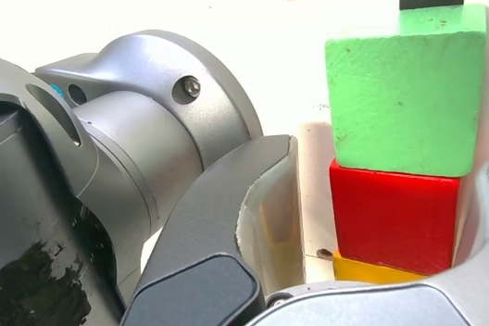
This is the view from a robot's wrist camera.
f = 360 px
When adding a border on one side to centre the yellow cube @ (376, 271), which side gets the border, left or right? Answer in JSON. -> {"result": "right"}
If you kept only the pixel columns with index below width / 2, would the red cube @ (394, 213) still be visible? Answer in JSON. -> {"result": "no"}
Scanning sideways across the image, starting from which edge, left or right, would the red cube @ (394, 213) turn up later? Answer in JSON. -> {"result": "left"}
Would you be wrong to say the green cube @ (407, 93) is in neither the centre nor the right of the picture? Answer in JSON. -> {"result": "yes"}
